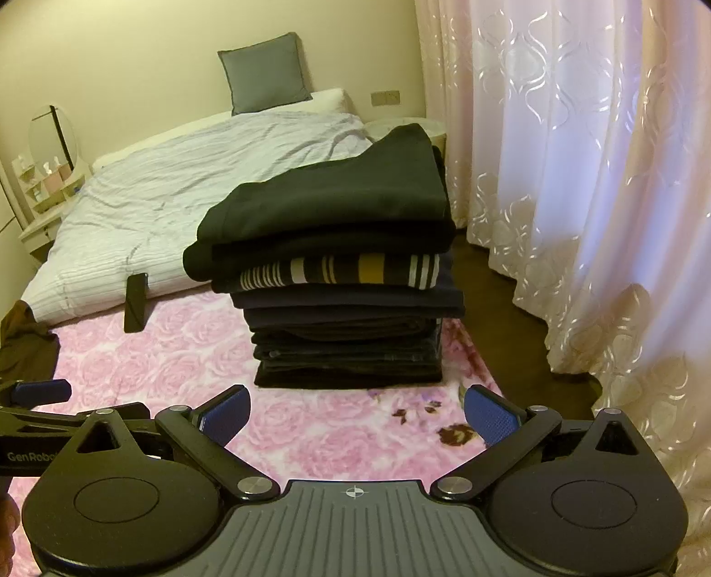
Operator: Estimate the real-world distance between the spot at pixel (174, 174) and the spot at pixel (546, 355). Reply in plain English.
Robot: The estimated distance from the spot at pixel (546, 355) to the spot at pixel (174, 174) is 1.78 m.
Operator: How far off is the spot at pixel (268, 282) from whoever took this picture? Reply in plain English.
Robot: The z-distance from the camera to the spot at pixel (268, 282) is 0.50 m.
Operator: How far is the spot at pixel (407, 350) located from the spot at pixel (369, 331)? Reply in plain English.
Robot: Taking depth into account, the spot at pixel (407, 350) and the spot at pixel (369, 331) are 0.08 m apart.
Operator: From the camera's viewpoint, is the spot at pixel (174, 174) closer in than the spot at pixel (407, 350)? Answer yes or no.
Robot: No.
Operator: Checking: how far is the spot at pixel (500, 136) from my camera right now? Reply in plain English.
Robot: Measured from the camera, the spot at pixel (500, 136) is 1.33 m away.
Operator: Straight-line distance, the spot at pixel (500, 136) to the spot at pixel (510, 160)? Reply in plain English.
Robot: The spot at pixel (500, 136) and the spot at pixel (510, 160) are 0.15 m apart.
